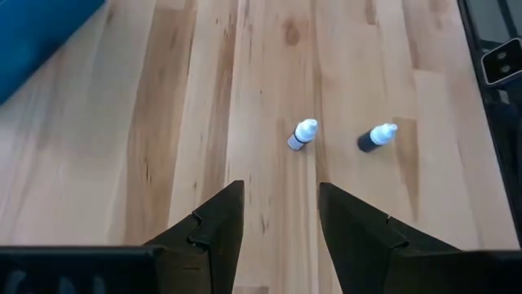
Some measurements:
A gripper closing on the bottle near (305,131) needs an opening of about two centimetres.
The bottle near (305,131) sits twenty-three centimetres from the camera.
